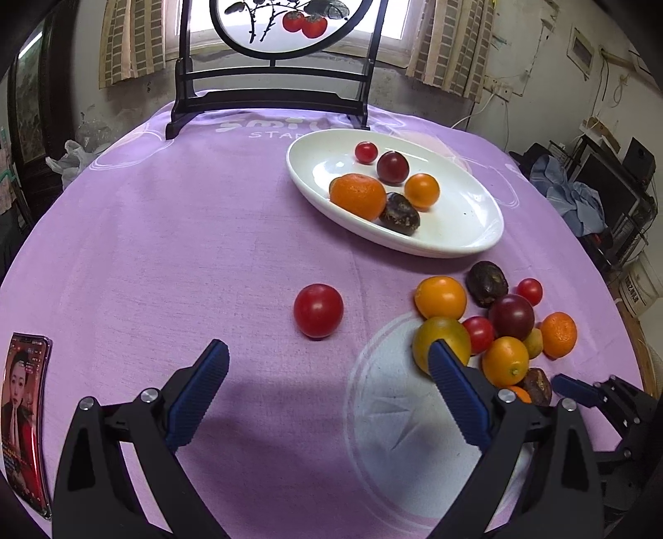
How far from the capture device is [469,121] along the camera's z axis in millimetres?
915

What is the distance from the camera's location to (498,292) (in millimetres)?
182

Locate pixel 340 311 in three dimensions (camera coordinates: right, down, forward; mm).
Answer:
(8, 23, 151)

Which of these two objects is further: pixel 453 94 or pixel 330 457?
pixel 453 94

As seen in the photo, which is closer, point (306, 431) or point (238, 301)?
point (306, 431)

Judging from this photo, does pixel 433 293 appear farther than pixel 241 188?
No

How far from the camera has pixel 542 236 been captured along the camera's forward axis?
11.46 inches

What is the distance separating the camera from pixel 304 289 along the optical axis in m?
0.154

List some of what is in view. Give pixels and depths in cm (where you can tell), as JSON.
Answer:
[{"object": "white oval plate", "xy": [464, 232], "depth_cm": 24.8}, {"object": "lone red tomato", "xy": [318, 310], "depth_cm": 14.5}, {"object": "round table", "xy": [166, 232], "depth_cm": 19.2}, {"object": "round painted screen", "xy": [293, 43]}, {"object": "phone", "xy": [23, 419]}]

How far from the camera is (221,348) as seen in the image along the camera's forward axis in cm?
10.5

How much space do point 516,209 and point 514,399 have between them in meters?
0.391

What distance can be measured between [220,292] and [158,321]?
0.050m

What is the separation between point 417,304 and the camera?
6.77 inches

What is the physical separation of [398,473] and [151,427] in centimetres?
12.7

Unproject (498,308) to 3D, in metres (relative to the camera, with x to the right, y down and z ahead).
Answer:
(0.131, 0.027, 0.162)

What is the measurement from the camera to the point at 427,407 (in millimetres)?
135

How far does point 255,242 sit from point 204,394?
0.455ft

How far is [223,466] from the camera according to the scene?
98mm
